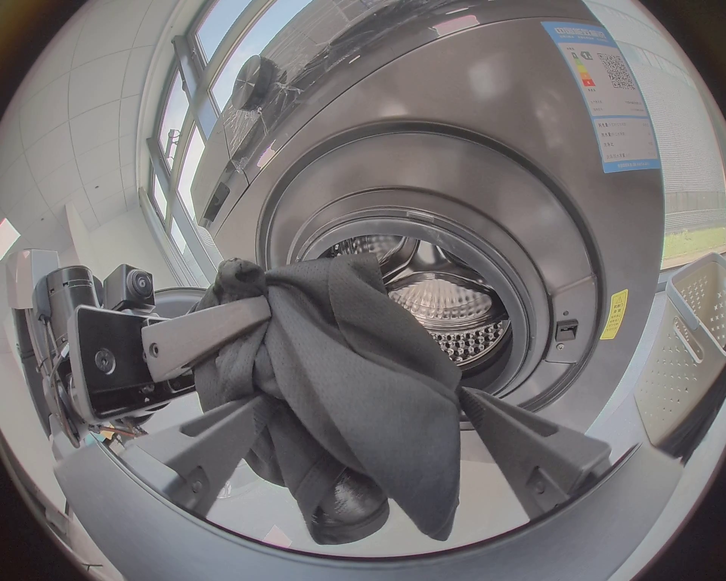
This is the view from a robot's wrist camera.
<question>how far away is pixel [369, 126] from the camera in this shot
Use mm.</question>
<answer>123 millimeters.</answer>
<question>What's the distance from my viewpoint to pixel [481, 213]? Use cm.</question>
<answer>13.2 centimeters.</answer>
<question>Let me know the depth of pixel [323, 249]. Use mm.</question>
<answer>219 millimeters.</answer>
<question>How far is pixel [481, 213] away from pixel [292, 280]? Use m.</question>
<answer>0.142 meters.</answer>
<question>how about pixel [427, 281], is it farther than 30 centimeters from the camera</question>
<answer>Yes.</answer>
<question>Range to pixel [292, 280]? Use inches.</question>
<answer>3.7 inches.</answer>
